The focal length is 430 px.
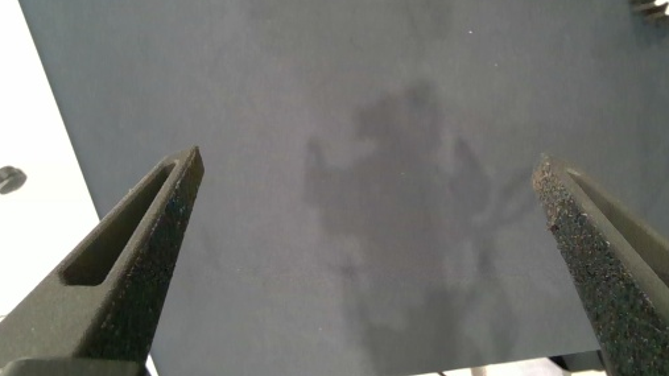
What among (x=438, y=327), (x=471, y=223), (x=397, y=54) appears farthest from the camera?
(x=438, y=327)

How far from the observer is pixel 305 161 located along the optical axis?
0.326 meters

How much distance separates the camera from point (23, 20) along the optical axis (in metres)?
0.329

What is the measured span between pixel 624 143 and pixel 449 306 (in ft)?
0.562

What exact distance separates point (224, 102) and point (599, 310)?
0.934 ft

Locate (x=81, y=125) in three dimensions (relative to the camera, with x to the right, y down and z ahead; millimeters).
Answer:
(-206, -50, 343)

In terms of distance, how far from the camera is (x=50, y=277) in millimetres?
75

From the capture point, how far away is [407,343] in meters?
0.350

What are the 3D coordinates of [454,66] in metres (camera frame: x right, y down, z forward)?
(0.083, -0.084, 0.295)

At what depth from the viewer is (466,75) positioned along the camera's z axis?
0.295 metres

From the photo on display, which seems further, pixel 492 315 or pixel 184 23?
pixel 492 315

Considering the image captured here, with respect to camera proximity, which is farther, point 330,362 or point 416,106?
point 330,362

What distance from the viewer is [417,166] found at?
0.315m

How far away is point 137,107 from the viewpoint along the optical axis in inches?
13.11

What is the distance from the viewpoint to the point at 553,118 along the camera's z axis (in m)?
0.293

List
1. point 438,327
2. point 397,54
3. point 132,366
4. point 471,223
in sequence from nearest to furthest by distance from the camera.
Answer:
point 132,366 < point 397,54 < point 471,223 < point 438,327

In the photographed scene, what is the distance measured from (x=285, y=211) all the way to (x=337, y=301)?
0.085 m

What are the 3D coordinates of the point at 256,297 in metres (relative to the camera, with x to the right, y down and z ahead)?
(-0.065, 0.091, 0.360)

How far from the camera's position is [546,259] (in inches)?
12.49

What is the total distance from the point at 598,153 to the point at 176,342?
371mm

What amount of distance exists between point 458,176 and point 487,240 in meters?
0.054

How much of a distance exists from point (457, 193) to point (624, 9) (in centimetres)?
16.0

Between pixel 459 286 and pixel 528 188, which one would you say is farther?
pixel 459 286
